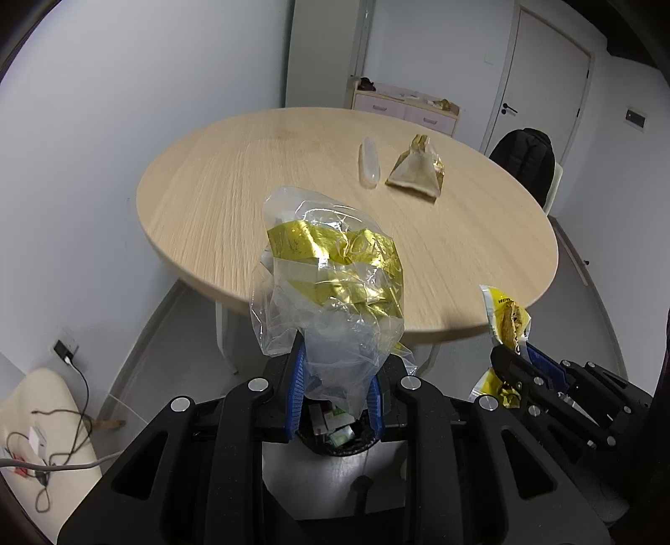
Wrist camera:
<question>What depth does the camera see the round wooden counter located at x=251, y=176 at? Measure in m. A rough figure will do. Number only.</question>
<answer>0.32</answer>
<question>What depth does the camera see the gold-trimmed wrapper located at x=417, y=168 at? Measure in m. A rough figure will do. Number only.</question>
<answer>0.30</answer>
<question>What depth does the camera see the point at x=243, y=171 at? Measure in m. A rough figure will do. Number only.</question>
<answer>0.34</answer>
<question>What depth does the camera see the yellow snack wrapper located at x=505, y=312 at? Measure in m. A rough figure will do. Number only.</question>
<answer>0.15</answer>
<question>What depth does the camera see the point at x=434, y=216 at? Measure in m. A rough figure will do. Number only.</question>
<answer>0.30</answer>
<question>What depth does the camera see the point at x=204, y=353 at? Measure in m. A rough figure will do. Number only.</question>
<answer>0.88</answer>
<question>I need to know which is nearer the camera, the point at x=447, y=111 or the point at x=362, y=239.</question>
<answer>point at x=362, y=239</answer>
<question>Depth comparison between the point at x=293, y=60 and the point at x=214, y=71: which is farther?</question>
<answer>point at x=293, y=60</answer>
